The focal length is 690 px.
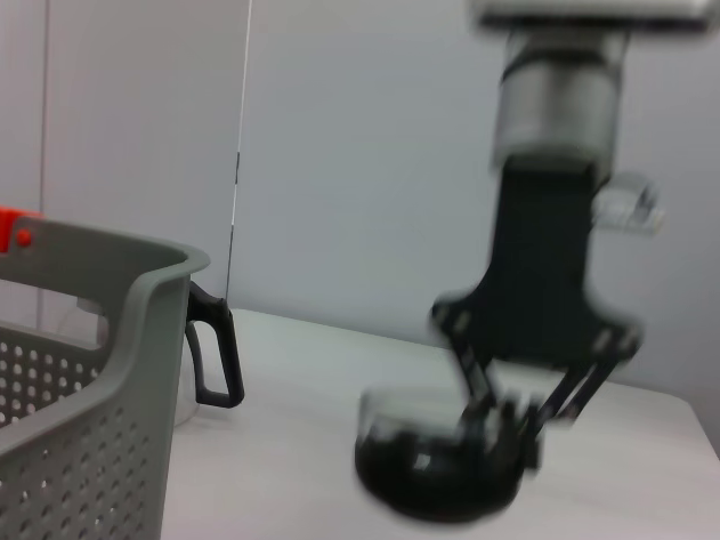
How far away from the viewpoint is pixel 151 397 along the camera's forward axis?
0.955ft

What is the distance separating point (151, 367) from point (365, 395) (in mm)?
415

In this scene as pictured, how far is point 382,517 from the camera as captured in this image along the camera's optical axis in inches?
18.77

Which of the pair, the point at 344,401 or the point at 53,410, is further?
the point at 344,401

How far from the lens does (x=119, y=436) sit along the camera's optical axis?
274mm

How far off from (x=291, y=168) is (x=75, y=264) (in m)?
0.567

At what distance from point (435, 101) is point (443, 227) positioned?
15.5cm

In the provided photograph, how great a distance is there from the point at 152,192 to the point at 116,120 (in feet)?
0.327

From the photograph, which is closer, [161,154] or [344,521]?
[344,521]

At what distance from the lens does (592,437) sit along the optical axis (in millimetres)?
662

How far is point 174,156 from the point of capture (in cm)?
76.9

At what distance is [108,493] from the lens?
0.274m

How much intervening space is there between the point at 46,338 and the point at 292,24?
24.30 inches

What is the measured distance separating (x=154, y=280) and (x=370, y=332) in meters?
0.667

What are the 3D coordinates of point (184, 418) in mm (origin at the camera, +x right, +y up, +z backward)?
(-147, -124, -580)

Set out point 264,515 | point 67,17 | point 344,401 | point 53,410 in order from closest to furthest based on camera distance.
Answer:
point 53,410, point 264,515, point 67,17, point 344,401

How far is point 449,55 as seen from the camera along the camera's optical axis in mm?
842

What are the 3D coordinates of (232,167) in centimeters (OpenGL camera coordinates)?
(-16.8, 13.5, -91.5)

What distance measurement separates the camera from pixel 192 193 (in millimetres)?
823

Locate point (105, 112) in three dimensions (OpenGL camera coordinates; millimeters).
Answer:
(-231, 143, -635)

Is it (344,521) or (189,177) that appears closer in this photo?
(344,521)

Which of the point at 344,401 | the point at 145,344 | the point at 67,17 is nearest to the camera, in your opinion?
the point at 145,344

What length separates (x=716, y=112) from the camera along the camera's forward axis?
78.3 centimetres
